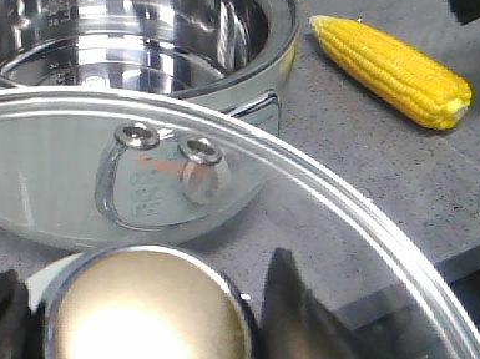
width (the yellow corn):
5 cm
